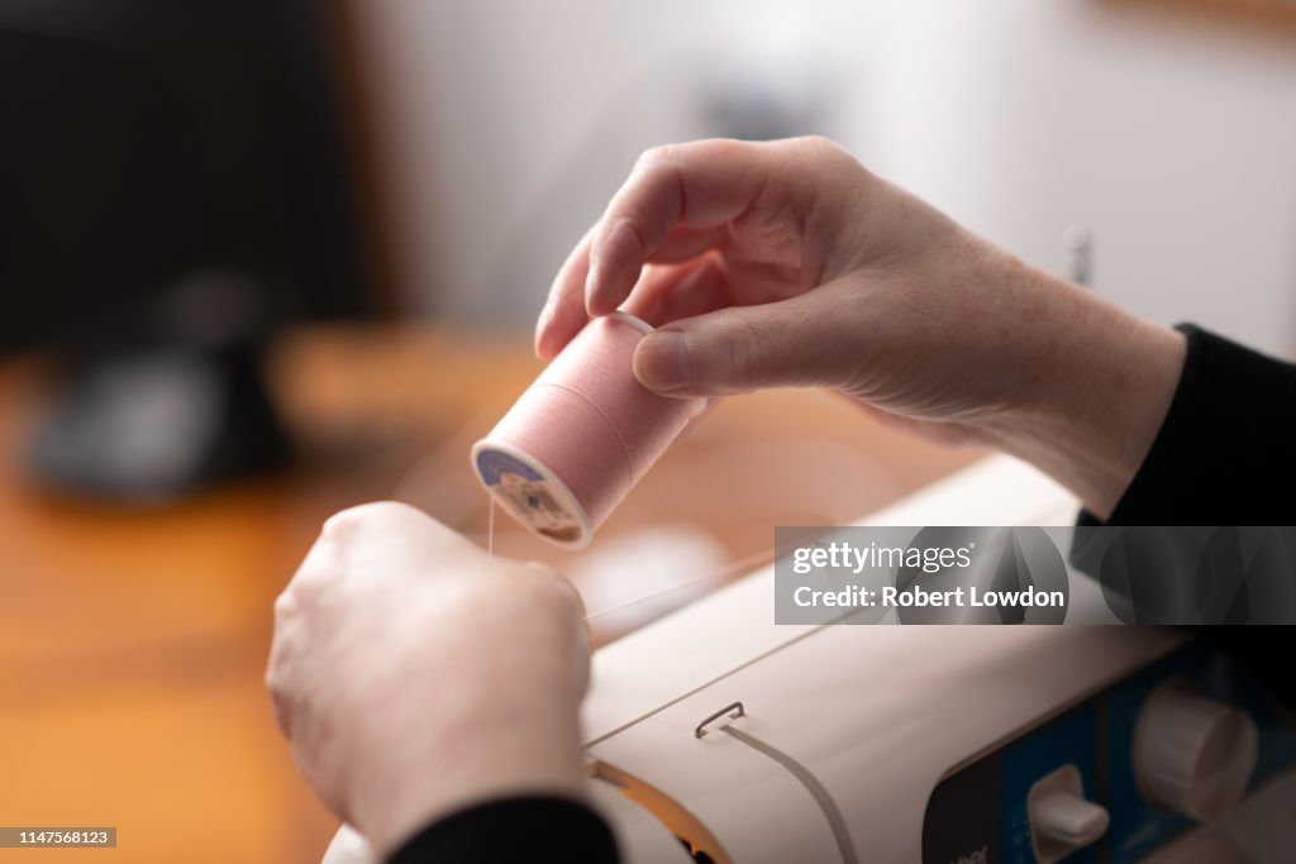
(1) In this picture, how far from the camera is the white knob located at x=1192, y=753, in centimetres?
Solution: 42cm
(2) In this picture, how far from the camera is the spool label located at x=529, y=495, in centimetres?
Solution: 40cm
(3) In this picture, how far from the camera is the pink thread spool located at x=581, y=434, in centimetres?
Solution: 39cm
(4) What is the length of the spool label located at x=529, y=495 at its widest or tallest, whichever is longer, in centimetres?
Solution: 3cm
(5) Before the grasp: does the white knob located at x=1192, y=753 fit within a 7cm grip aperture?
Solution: yep
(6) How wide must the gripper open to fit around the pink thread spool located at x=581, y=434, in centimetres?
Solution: 3cm
